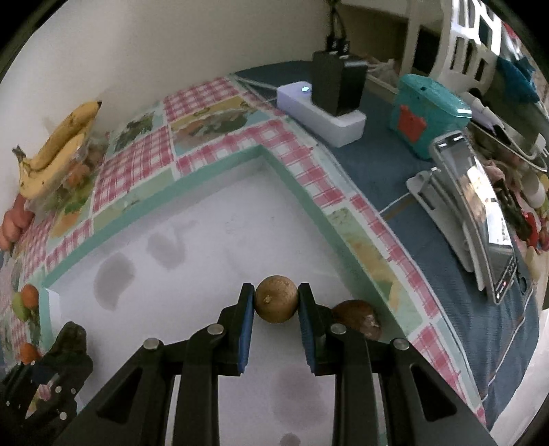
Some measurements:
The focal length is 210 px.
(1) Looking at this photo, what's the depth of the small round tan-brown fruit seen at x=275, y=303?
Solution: I'd estimate 10.4 centimeters.
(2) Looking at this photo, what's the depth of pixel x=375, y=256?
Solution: I'd estimate 14.8 centimeters.
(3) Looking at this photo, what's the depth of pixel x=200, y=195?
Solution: I'd estimate 17.5 centimeters.
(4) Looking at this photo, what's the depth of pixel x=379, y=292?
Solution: I'd estimate 10.5 centimeters.
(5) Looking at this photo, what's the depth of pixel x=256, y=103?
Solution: I'd estimate 25.5 centimeters.
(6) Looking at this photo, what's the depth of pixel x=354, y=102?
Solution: I'd estimate 17.7 centimeters.
